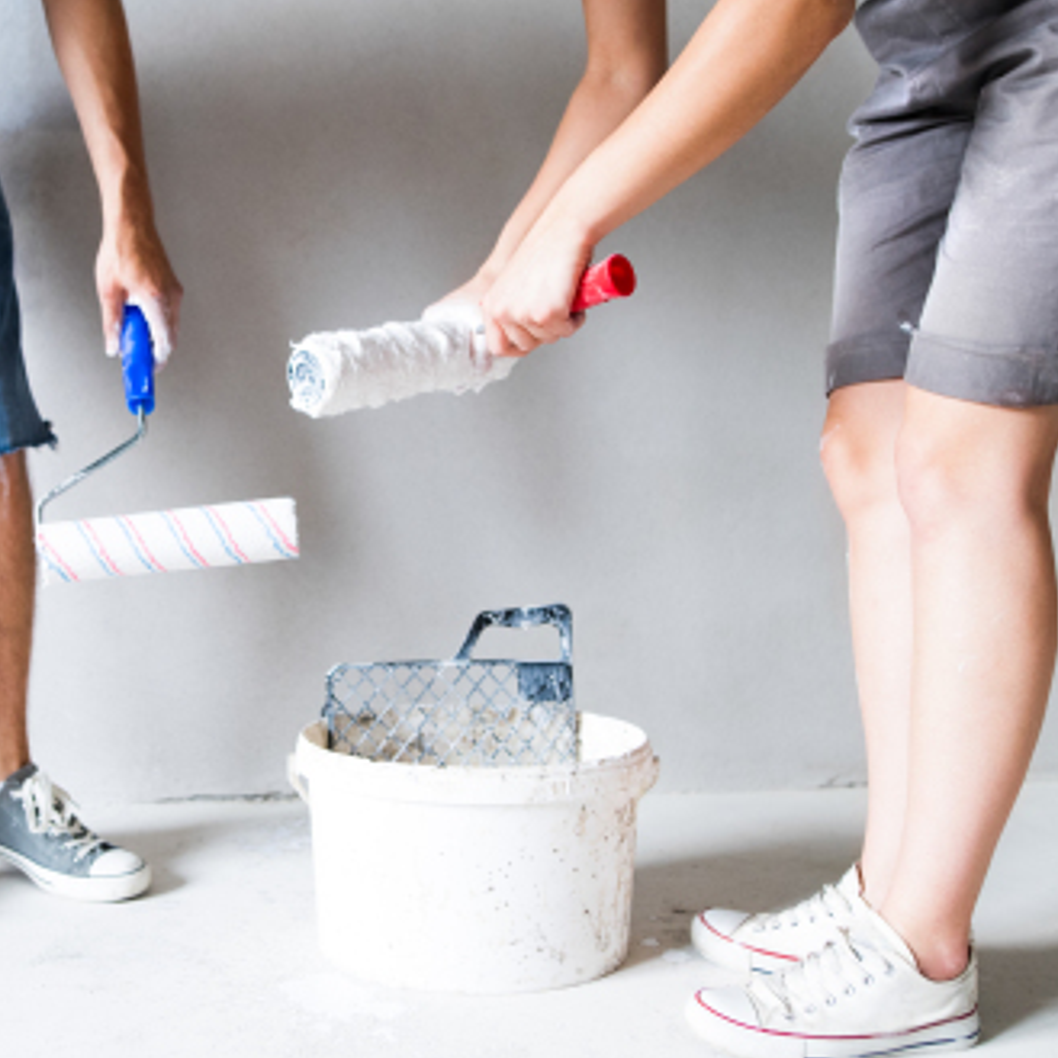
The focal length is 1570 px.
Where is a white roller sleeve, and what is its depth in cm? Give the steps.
Location: (168, 541)
Edge pixels: (40, 551), (294, 529)
Span in pixels = √((294 - 40)² + (551 - 529)²) = 255 px
Actual span ≈ 23.5 cm
Depth = focal length · actual span / span in pixels = 1570 · 23.5 / 255 = 144.7 cm
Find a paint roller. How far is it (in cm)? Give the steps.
Location: (419, 355)
Edge pixels: (291, 393), (635, 287)
Span in pixels = √((635 - 291)² + (393 - 287)²) = 360 px
Actual span ≈ 32.2 cm
Depth = focal length · actual span / span in pixels = 1570 · 32.2 / 360 = 140.4 cm
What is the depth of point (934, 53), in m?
1.38
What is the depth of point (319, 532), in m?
2.12
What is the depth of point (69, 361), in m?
2.10
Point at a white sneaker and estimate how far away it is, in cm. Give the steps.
Location: (840, 1004)
Edge pixels: (689, 1021), (975, 992)
Span in pixels = √((975 - 689)² + (1021 - 992)²) = 287 px
Actual span ≈ 24.9 cm
Depth = focal length · actual span / span in pixels = 1570 · 24.9 / 287 = 136.2 cm
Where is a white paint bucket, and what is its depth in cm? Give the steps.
Location: (477, 863)
Edge pixels: (316, 869), (635, 857)
Span in pixels = √((635 - 316)² + (869 - 857)²) = 319 px
Actual span ≈ 30.2 cm
Depth = focal length · actual span / span in pixels = 1570 · 30.2 / 319 = 148.6 cm
